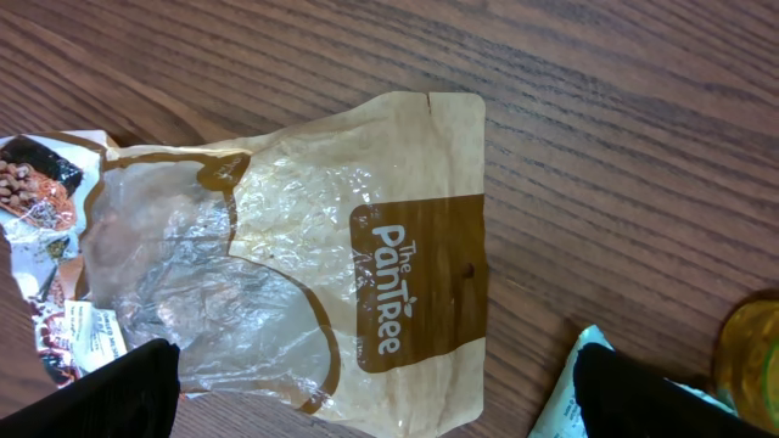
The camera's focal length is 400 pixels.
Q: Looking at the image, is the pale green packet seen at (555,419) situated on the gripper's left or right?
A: right
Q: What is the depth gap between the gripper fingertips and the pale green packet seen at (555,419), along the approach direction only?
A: 1.9 in
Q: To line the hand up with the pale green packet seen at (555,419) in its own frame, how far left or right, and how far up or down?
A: 2.9 in right, then 3.2 in down
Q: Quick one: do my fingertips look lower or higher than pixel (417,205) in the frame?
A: lower
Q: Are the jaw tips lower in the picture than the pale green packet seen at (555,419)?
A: no
